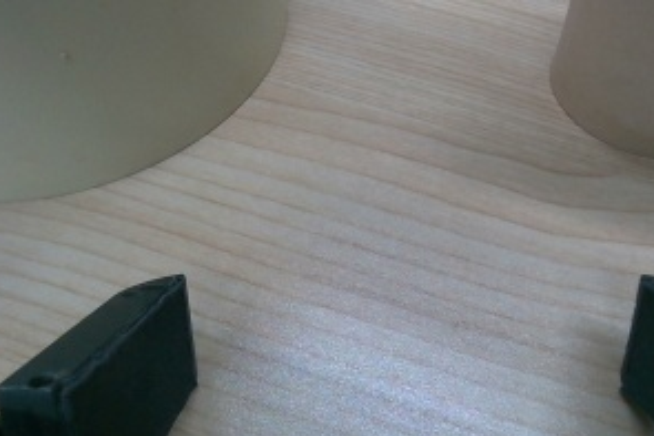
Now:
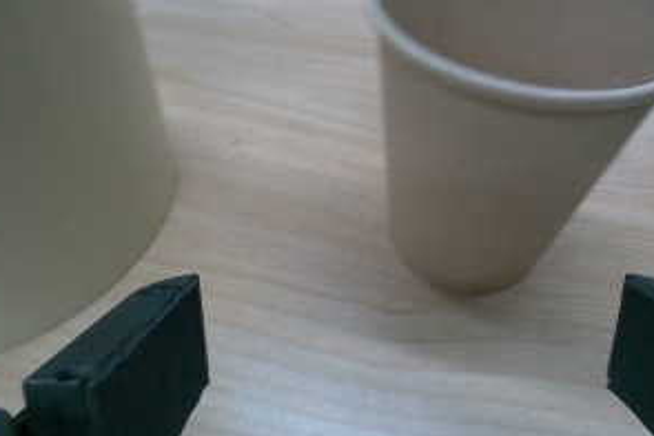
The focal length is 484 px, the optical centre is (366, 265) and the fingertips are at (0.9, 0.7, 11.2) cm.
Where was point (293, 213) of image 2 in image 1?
[431, 56]
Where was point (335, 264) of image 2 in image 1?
[487, 115]
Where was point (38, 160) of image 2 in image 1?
out of view
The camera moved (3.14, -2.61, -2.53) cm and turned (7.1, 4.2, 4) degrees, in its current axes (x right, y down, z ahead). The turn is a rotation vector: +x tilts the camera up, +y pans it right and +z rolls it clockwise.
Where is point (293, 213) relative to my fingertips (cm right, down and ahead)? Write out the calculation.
In image 1: (431, 56)
Lens distortion: small
Without the rotation = (431, 56) rotated by (-7.1, -4.2, -4) degrees = (381, 122)
Disparity in y = 122 - 213 = -91 px
Pixels from centre = 122 - 265 = -143 px
Depth = (focal length × move down - pixels from centre × move ahead) / disparity = (484 × (-2.61) - (-143) × (-2.53)) / (-91) = (-1263.24 - 361.79) / (-91) = -1625.03 / (-91) = 17.9 cm
Right of the camera = (x - centre x) × depth / focal length = (293 - 366) × 17.9 / 484 = -2.7 cm
Down from the camera = (y - centre y) × depth / focal length = (213 - 265) × 17.9 / 484 = -1.9 cm
From the fingertips = (right, down, depth) - fingertips = (-2.7, -1.9, 17.9) - (0.9, 0.7, 11.2) = (-3.6, -2.6, 6.7) cm
Between the fingers? no
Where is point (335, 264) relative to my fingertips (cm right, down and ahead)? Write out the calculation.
In image 1: (487, 115)
Lens distortion: small
Without the rotation = (487, 115) rotated by (-7.1, -4.2, -4) degrees = (439, 174)
Disparity in x = 439 - 335 = 104 px
Pixels from centre = 439 - 366 = 73 px
Depth = (focal length × move right - pixels from centre × move ahead) / disparity = (484 × 3.14 - 73 × (-2.53)) / 104 = (1519.76 - (-184.69)) / 104 = 1704.45 / 104 = 16.4 cm
Right of the camera = (x - centre x) × depth / focal length = (335 - 366) × 16.4 / 484 = -1.1 cm
Down from the camera = (y - centre y) × depth / focal length = (264 - 265) × 16.4 / 484 = 0.0 cm
From the fingertips = (right, down, depth) - fingertips = (-1.1, 0.0, 16.4) - (0.9, 0.7, 11.2) = (-2.0, -0.7, 5.2) cm
Between the fingers? no
